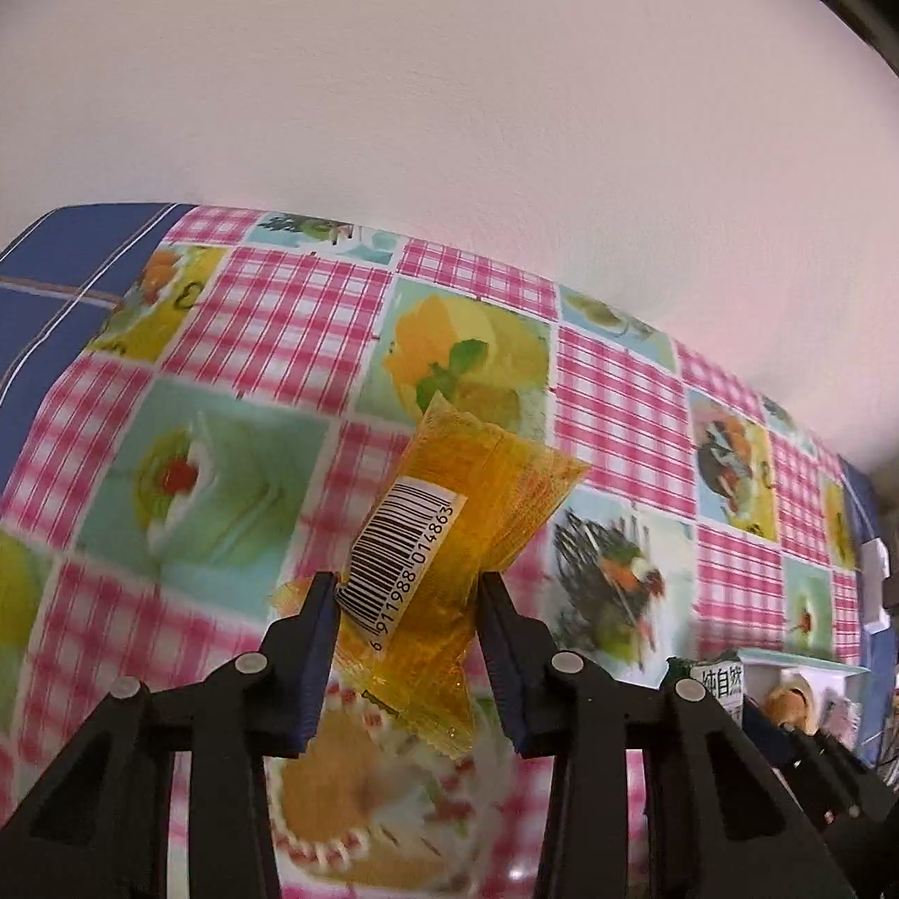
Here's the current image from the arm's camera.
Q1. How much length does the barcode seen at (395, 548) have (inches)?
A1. 1.7 inches

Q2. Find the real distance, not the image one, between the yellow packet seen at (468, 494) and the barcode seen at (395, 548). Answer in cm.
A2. 2.5 centimetres

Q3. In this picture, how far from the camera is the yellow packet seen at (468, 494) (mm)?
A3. 115 millimetres

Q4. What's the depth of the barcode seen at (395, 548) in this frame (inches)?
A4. 4.3 inches

